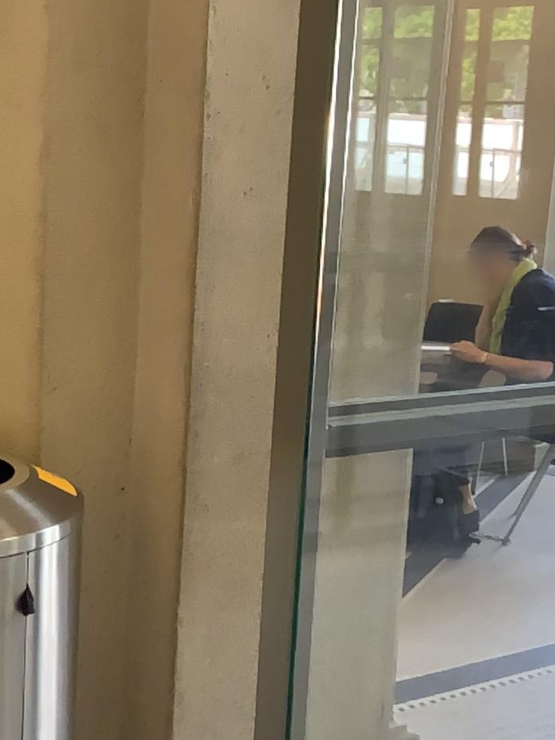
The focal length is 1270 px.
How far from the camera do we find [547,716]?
3.66 m

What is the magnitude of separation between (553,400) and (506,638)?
85.3 inches

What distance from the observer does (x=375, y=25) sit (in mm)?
2335

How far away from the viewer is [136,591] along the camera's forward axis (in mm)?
2386

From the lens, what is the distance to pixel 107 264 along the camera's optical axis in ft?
7.54

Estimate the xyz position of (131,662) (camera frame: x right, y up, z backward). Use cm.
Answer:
(-28, -56, -241)

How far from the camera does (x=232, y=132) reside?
2.18m

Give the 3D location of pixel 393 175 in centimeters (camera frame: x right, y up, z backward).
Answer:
(22, 37, -241)

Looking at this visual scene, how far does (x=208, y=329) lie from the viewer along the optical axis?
224cm

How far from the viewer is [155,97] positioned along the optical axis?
7.31 feet

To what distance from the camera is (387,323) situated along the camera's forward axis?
2469 millimetres

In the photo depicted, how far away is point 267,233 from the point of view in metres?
2.23

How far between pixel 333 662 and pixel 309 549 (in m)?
0.67

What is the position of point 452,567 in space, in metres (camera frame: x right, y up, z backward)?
(0.66, -0.75, -4.89)
